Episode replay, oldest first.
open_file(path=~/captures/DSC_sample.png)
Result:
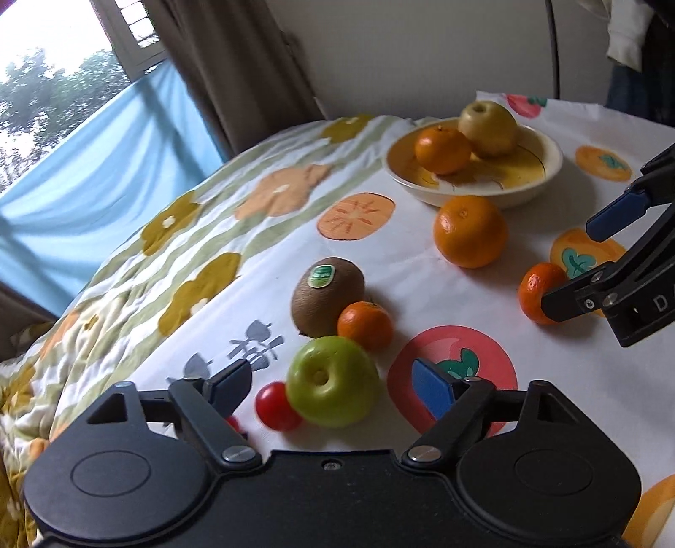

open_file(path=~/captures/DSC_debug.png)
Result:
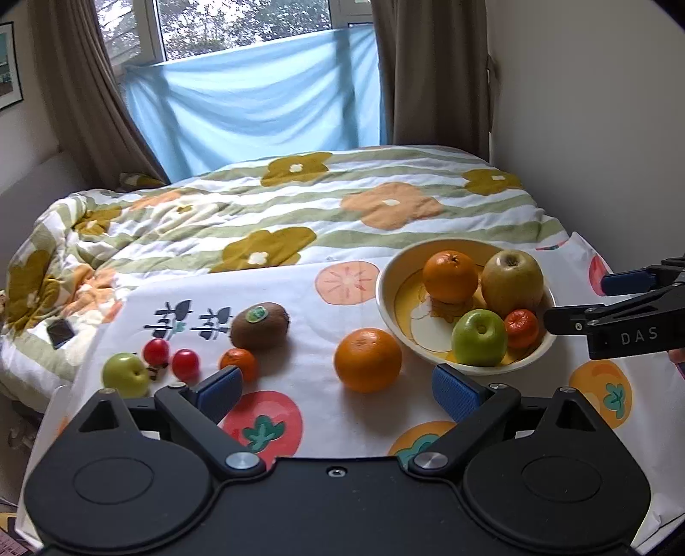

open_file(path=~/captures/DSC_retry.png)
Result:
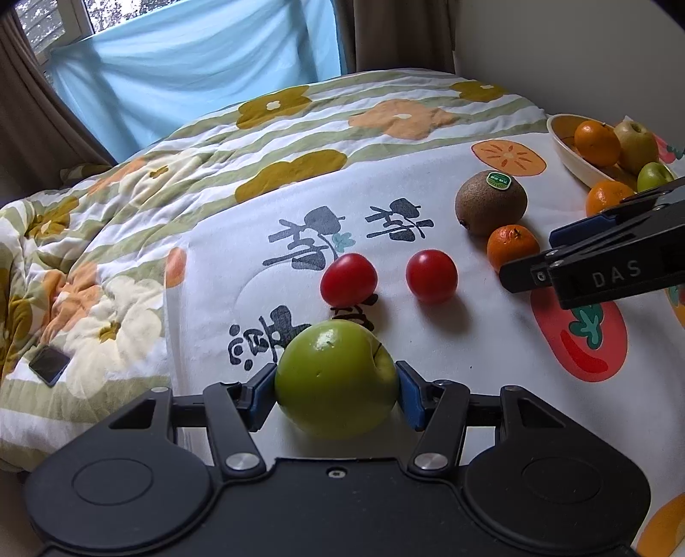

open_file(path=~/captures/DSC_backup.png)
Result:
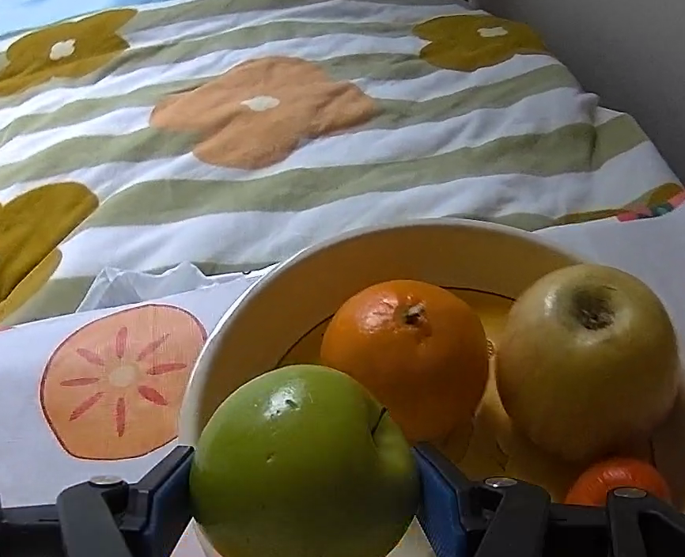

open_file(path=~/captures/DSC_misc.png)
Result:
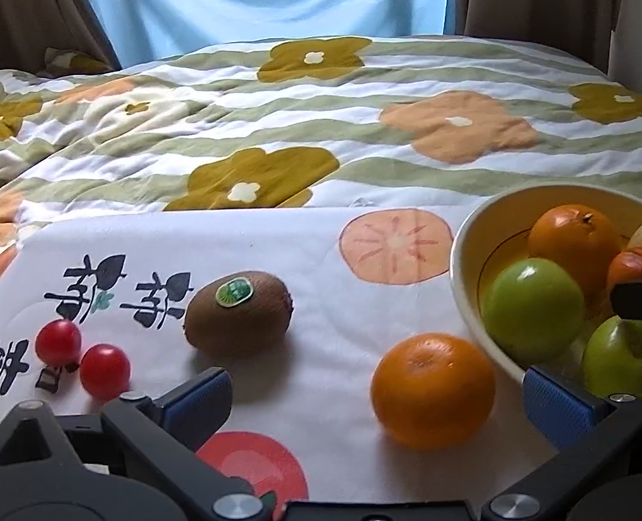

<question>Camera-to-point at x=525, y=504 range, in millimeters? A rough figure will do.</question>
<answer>Approx. 58 mm.</answer>
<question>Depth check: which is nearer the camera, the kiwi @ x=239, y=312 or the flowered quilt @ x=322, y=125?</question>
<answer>The kiwi.</answer>
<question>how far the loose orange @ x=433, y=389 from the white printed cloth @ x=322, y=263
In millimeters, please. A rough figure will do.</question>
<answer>Approx. 145 mm.</answer>
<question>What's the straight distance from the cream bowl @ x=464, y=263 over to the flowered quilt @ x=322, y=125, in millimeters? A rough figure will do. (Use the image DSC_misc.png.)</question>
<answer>Approx. 617 mm.</answer>
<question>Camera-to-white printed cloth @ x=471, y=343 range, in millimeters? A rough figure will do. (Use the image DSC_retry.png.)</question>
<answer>Approx. 170 mm.</answer>
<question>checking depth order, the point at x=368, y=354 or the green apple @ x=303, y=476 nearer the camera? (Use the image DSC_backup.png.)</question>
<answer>The green apple @ x=303, y=476.</answer>
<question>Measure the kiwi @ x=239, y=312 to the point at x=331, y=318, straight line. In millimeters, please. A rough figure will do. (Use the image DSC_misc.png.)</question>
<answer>Approx. 61 mm.</answer>
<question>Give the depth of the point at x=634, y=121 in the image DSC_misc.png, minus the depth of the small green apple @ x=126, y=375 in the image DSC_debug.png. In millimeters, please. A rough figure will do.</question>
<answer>492 mm.</answer>
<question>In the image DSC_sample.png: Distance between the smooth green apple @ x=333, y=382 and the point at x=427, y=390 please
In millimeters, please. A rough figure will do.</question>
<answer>Approx. 51 mm.</answer>
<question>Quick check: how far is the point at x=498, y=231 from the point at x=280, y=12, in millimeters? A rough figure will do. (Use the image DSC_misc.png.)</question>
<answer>Approx. 1392 mm.</answer>
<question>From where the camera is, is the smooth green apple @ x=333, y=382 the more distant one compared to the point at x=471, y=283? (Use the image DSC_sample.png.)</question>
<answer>Nope.</answer>
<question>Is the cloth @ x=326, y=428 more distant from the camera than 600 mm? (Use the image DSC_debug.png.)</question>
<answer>Nope.</answer>
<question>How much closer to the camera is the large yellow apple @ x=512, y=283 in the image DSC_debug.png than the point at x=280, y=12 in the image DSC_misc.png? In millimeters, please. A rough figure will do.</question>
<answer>1122 mm.</answer>
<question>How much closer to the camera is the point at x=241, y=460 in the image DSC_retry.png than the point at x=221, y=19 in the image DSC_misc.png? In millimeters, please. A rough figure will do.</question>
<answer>1358 mm.</answer>
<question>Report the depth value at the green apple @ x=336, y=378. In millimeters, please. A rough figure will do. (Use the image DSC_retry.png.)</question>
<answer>Approx. 114 mm.</answer>
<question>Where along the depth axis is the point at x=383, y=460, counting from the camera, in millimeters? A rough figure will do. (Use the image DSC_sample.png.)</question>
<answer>Approx. 61 mm.</answer>
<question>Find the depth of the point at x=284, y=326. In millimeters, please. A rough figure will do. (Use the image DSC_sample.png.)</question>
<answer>Approx. 253 mm.</answer>
